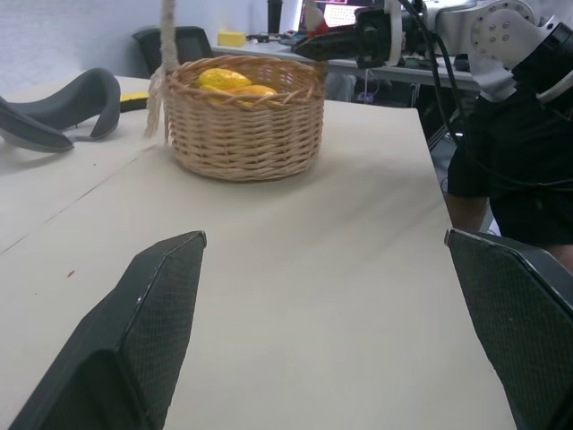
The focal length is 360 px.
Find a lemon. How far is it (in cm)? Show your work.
Position in the image: (218, 78)
Opposite edges: (200, 75), (250, 84)
Apparent size = √((250 - 200)² + (84 - 75)²) = 51 px
Physical size ≈ 6.4 cm
Depth = focal length · physical size / apparent size = 360 · 6.4 / 51 = 45.2 cm
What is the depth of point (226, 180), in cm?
41.4
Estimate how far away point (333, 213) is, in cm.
37.4
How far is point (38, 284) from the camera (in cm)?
26.6
